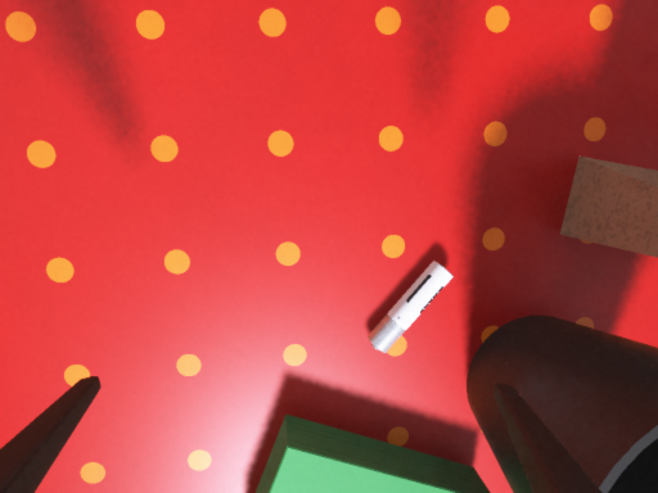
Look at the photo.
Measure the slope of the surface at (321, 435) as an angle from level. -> 90 deg
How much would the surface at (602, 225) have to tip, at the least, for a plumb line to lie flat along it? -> 0 deg
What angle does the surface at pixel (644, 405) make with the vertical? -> 8 deg
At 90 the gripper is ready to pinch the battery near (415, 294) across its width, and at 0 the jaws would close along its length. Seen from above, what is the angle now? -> 50 deg
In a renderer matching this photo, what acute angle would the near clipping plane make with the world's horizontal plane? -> 12 deg
